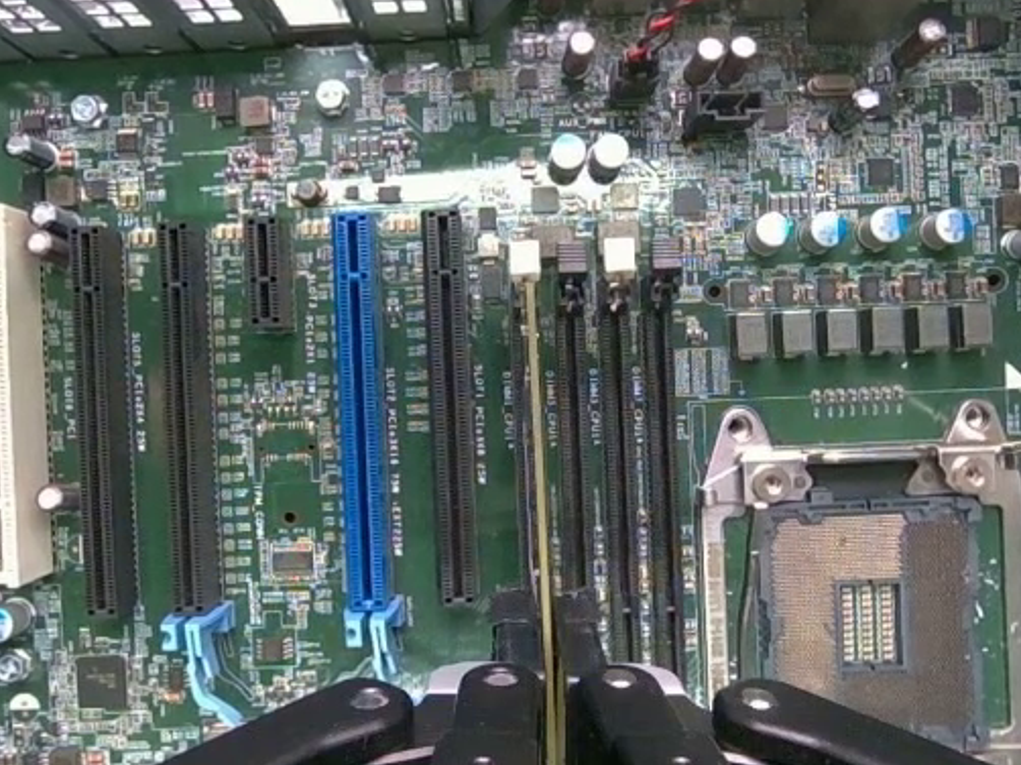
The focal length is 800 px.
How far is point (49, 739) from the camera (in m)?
0.191
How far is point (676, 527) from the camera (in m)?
0.187
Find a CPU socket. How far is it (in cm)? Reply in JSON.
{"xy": [861, 609], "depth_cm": 18.7}
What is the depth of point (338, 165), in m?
0.191
